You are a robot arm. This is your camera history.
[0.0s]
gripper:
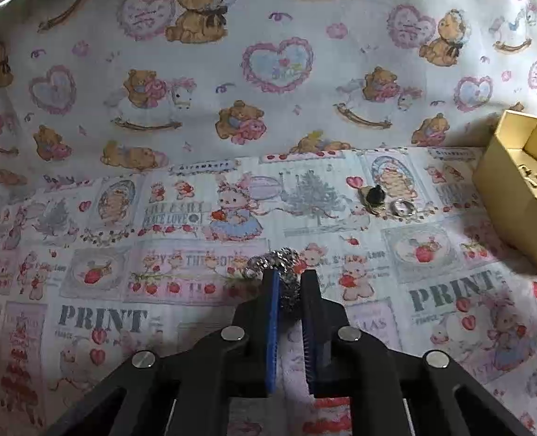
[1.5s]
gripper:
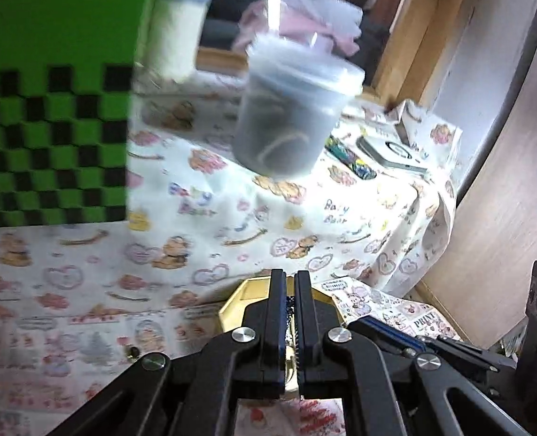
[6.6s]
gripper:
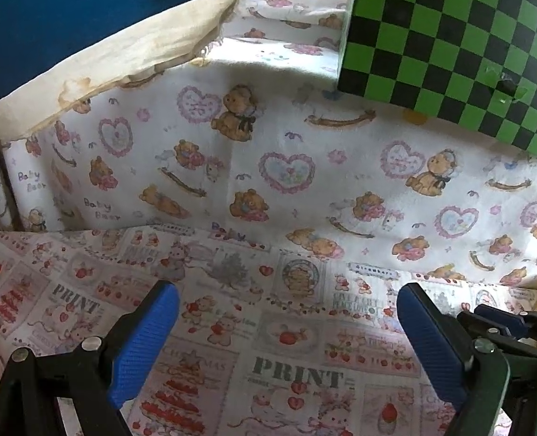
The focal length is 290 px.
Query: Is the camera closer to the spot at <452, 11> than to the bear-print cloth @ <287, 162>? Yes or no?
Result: Yes.
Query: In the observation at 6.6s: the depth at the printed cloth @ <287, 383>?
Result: 5.9 inches.
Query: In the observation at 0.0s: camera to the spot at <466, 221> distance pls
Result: 5.6 inches.
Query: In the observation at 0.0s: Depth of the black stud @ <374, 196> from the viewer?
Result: 6.1 inches.
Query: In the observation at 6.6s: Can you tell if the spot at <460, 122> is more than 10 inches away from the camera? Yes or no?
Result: No.
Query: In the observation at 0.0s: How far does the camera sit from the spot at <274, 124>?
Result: 6.5 inches.
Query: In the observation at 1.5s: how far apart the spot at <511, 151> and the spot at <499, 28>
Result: 7.6 inches.
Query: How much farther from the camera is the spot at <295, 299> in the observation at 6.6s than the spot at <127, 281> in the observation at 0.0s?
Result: 2.7 inches.
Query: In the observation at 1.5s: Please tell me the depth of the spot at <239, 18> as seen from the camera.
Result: 12.2 inches.
